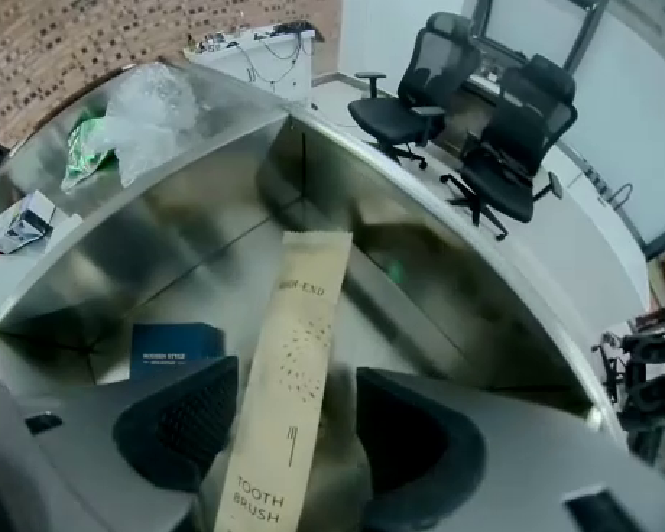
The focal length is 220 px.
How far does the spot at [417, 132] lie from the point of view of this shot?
about 117.4 cm
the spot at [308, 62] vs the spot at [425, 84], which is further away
the spot at [308, 62]
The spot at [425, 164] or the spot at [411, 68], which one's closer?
the spot at [411, 68]
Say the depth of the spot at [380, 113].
about 124.7 cm
